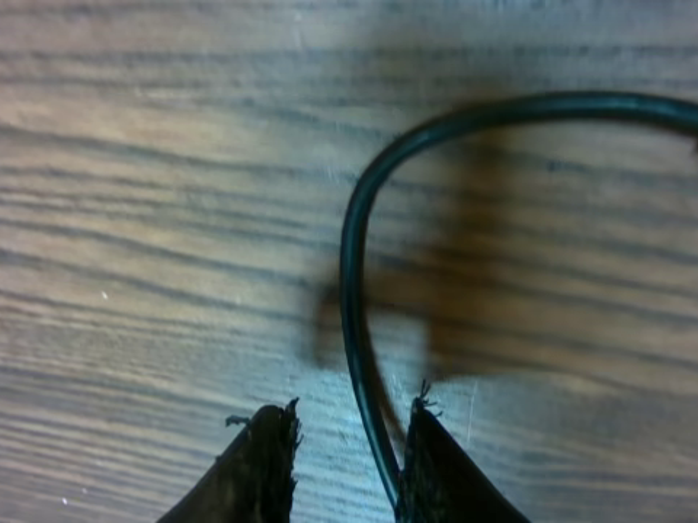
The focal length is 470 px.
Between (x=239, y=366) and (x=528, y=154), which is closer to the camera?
(x=528, y=154)

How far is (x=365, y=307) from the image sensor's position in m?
0.104

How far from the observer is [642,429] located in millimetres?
101

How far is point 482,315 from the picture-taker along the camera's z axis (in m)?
0.100

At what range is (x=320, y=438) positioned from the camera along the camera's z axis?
0.385ft

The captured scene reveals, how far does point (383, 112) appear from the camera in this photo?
0.299 feet

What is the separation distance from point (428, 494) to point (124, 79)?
9.9 centimetres

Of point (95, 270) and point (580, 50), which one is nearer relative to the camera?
point (580, 50)

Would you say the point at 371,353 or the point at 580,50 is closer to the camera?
the point at 580,50

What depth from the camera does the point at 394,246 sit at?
3.89 inches

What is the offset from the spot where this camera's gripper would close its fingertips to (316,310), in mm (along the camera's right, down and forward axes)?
(-8, -23, 12)

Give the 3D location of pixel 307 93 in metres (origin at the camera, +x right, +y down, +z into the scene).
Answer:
(-0.008, -0.033, 0.092)

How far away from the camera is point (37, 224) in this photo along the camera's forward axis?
0.370 ft

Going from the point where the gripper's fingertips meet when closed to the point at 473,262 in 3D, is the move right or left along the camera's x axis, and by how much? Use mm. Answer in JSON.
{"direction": "right", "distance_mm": 25}

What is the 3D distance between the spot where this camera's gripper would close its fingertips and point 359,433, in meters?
0.021

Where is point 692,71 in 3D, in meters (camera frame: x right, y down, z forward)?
(0.059, -0.033, 0.080)

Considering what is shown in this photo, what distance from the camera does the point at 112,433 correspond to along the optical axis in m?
0.129

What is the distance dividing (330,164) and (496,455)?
7.7 centimetres

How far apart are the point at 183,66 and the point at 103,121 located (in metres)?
0.023

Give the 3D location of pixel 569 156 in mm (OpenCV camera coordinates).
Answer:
(41, -20, 87)

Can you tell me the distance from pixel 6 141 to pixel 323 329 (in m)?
0.084

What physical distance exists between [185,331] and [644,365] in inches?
4.05

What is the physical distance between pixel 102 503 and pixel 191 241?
90 millimetres

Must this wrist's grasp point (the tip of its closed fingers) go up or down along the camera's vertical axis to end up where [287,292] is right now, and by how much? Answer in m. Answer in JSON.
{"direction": "up", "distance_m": 0.027}

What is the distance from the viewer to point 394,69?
88 mm
